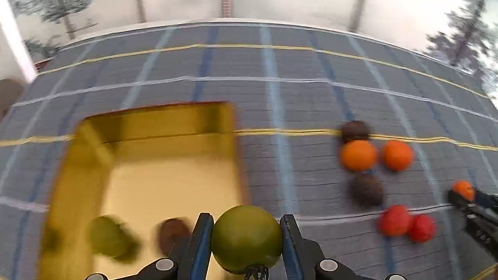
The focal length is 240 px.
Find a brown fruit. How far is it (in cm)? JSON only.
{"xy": [366, 190], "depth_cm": 20.2}
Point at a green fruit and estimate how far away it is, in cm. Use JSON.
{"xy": [247, 237], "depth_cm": 10.1}
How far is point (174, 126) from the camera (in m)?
0.25
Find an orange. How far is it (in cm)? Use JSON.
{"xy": [358, 156], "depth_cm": 22.7}
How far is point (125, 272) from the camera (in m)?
0.17
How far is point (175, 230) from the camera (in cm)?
18.0
